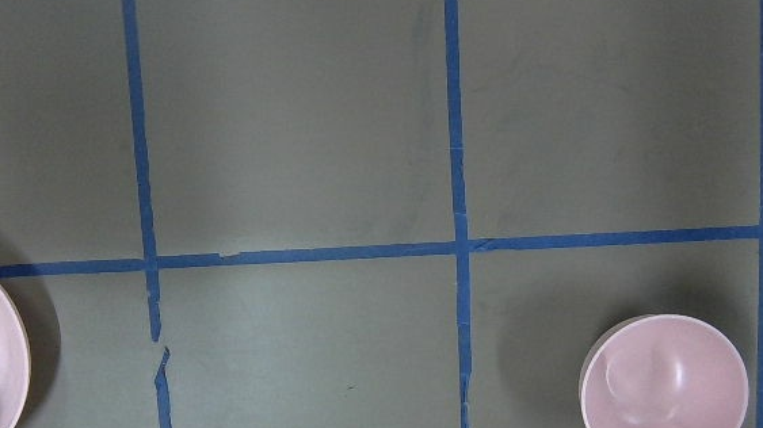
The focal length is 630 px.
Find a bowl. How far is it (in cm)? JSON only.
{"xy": [664, 378], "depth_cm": 49.4}
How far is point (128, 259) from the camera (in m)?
0.490
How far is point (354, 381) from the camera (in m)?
0.500
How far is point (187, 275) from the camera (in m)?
0.491
